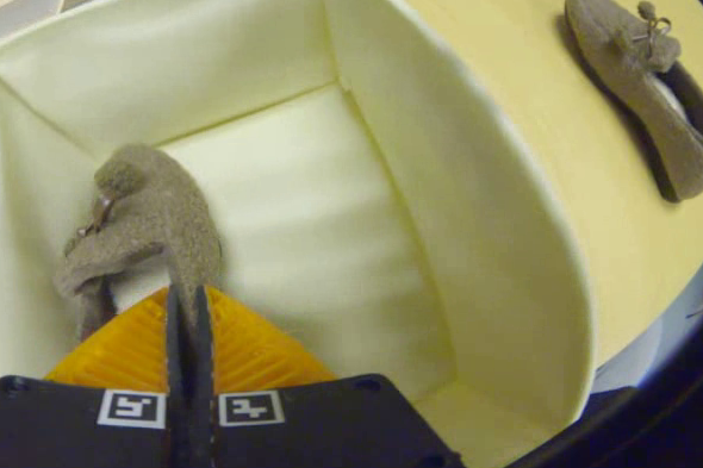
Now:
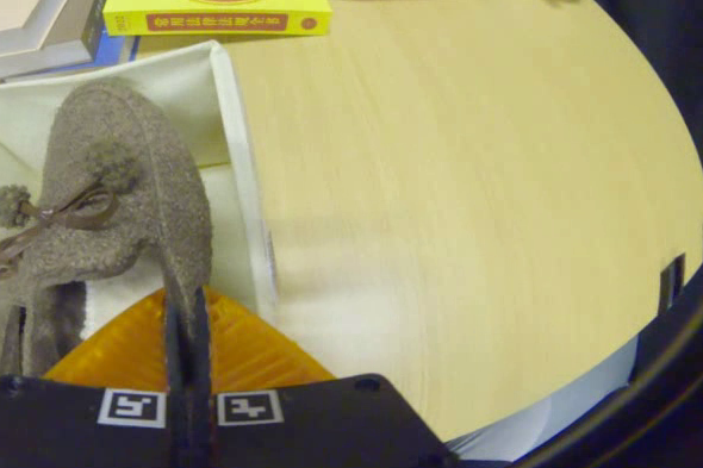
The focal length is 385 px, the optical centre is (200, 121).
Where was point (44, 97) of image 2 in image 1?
[92, 28]
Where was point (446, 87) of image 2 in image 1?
out of view
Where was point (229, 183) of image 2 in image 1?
[337, 111]
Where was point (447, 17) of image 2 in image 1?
out of view
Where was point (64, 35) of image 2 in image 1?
out of view
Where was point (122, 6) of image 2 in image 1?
out of view
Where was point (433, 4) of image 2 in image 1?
out of view
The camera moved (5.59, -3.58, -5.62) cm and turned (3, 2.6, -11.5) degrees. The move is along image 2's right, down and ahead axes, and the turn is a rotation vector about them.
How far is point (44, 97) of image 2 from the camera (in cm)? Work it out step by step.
In image 1: (92, 28)
Lens distortion: too large to triangulate
Depth by eye ≈ 23.6 cm
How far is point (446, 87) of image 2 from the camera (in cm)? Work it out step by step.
In image 1: out of view, so can't triangulate
Depth by eye ≈ 35.2 cm
